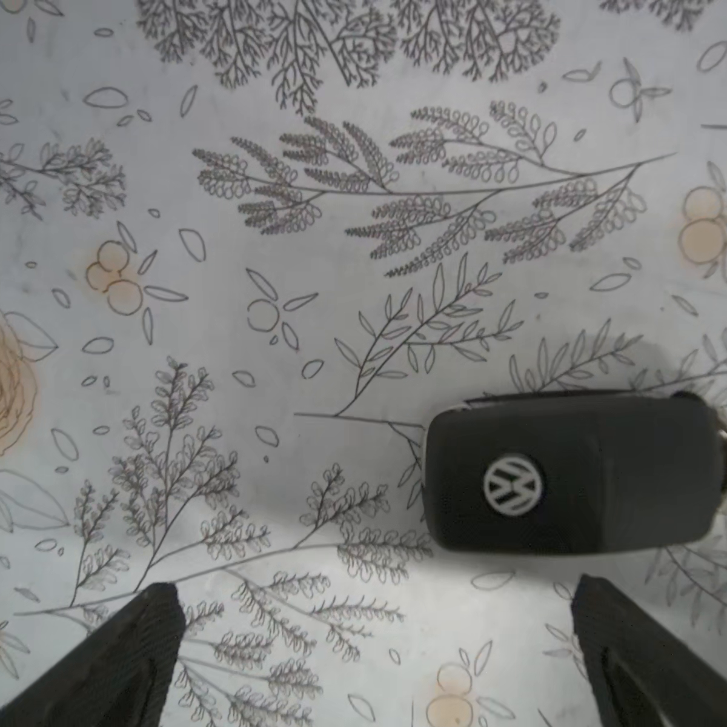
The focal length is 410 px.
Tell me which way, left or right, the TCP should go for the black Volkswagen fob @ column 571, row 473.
Right.
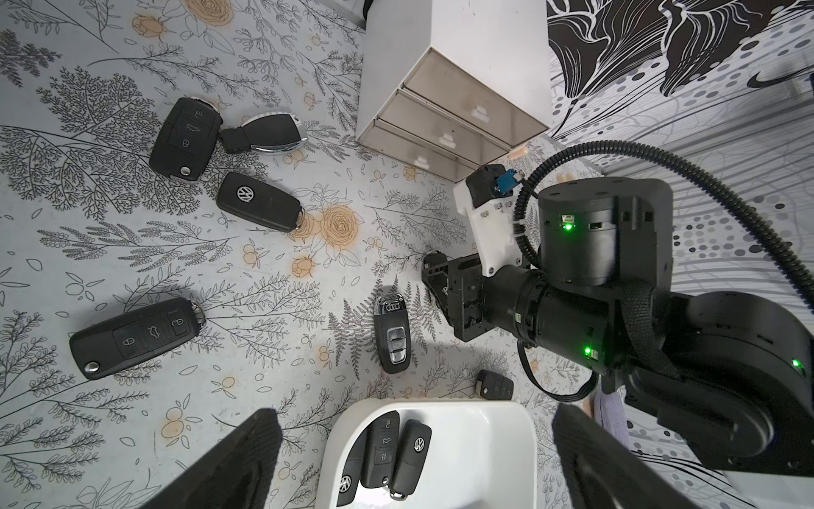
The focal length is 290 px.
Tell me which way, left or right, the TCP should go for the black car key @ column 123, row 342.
Left.
